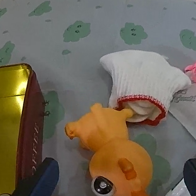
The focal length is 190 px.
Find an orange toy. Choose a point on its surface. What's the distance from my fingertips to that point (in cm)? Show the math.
Where the fingertips would meet: pixel (120, 154), depth ~ 13.1 cm
Orange toy: pixel (114, 156), depth ~ 11.9 cm
Forward = object depth - fingertip depth = 11.9 - 13.1 = -1.2 cm
Right of the fingertips ~ -0.4 cm
Down from the fingertips ~ -0.2 cm
Distance = sqrt(forward**2 + right**2 + down**2) = sqrt((-1.2)**2 + (-0.4)**2 + (-0.2)**2) = 1.3 cm
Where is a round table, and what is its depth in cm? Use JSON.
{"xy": [92, 24], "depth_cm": 29.9}
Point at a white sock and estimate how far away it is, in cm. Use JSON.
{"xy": [145, 79], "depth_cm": 18.0}
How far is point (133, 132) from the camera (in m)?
0.185
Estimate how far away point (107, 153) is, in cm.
12.2
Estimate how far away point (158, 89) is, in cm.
17.5
